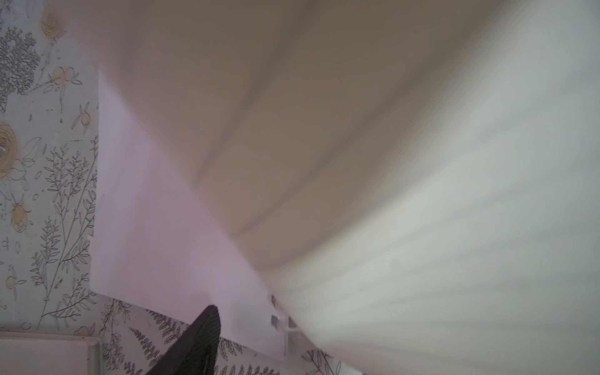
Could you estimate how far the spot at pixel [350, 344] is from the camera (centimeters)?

Depth: 10.4 centimeters.

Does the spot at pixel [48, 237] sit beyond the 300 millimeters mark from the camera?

No.

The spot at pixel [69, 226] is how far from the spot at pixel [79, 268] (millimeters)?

approx 28 millimeters

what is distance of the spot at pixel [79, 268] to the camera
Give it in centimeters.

About 14.1 centimeters.

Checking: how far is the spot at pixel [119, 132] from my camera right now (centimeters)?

The spot at pixel [119, 132] sits about 13.9 centimeters away.

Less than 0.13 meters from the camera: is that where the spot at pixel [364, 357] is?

Yes.

